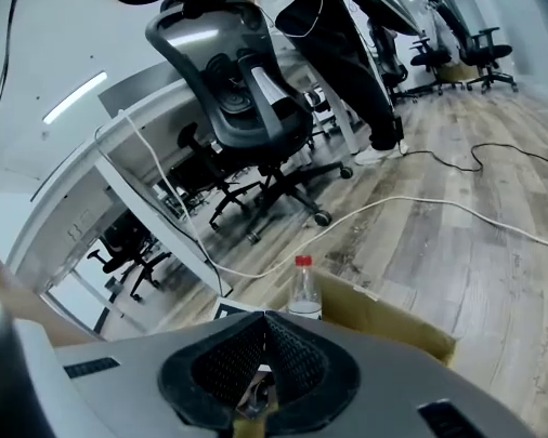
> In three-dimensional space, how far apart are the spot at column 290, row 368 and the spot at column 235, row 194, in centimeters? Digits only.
160.8
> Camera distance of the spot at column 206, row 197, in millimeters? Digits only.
3068
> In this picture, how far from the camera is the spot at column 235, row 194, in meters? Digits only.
1.594
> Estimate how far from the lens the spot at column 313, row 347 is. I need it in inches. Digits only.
2.4
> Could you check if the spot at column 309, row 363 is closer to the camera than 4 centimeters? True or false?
False
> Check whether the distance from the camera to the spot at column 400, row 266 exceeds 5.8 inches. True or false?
True
